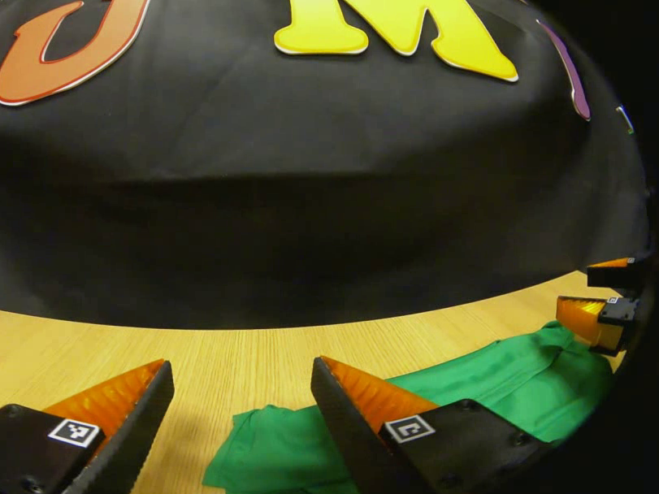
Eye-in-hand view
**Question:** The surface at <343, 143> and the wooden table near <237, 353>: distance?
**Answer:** It's about 0.211 meters.

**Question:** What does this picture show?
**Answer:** A robot gripper's black and orange fingers are over a light wooden surface with a green cloth on it, in front of a black backdrop with colourful letters.

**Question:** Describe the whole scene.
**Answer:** A green cloth lies on a light wood-grain surface, with the black and orange fingers of a gripper in the foreground. Behind it is a dark sheet decorated with large colourful letters, including orange and yellow ones. Another black and orange gripper part is visible at the right edge.

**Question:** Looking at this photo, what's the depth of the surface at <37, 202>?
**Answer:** That's 0.149 meters.

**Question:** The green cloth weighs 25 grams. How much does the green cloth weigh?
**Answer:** 25 grams

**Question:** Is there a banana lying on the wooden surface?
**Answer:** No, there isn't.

